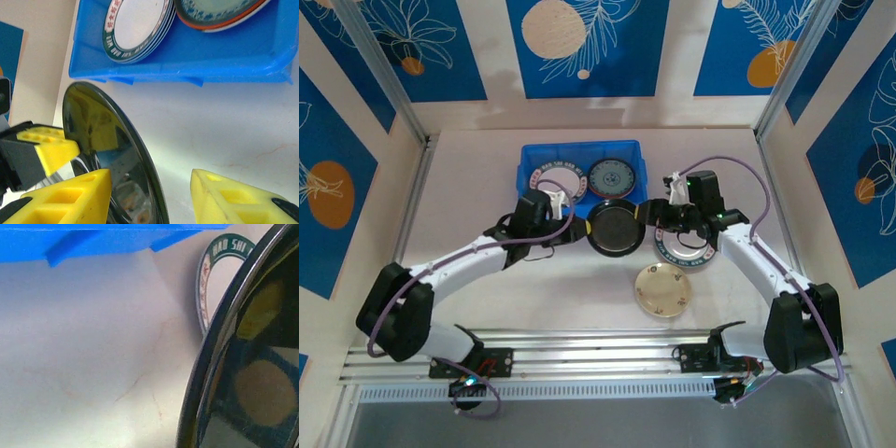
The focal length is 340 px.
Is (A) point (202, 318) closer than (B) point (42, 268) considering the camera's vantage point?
No

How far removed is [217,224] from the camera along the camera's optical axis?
0.218 metres

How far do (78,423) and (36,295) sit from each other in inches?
3.45

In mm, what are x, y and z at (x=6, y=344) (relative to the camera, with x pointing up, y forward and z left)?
(-5, 209, 84)

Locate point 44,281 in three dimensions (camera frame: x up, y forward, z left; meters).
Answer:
(0.036, 0.233, 0.069)

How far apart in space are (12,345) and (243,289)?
170mm

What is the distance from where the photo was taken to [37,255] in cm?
22.0

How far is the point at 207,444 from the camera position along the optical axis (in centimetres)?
12.2

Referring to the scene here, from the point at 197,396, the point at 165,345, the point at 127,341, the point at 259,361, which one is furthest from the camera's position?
the point at 165,345

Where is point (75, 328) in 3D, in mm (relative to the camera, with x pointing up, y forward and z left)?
(5, 241, 51)

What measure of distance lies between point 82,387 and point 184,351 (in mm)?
108

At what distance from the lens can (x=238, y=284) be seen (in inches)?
3.07

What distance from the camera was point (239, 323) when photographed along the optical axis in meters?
0.125

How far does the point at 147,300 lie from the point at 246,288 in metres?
0.215

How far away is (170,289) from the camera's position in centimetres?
31.2

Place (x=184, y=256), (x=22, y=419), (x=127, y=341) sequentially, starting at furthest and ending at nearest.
(x=184, y=256), (x=127, y=341), (x=22, y=419)

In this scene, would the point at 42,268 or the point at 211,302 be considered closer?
the point at 42,268

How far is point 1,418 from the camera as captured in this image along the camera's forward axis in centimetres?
19.9

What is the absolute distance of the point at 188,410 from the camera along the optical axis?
0.245 feet

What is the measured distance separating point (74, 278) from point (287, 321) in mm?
156

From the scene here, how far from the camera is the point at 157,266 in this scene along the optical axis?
1.007 ft

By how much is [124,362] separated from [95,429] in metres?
0.054

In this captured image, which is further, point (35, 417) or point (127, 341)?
point (127, 341)
